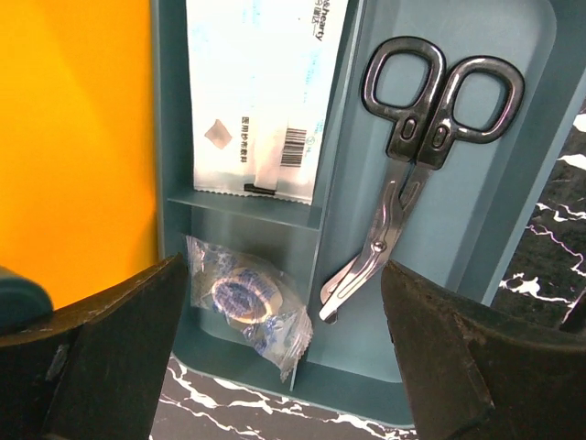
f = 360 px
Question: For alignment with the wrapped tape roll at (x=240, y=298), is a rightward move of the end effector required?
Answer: No.

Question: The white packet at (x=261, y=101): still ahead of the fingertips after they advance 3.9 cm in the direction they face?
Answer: Yes.

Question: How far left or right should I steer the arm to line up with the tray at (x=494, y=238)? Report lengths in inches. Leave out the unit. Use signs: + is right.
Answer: 3.6

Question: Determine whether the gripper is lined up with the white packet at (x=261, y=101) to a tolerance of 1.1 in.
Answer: No.

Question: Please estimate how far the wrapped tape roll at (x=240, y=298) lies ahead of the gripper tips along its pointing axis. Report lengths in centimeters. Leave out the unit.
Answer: 1.1

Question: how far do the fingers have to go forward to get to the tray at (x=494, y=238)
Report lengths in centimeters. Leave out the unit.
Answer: 1.2

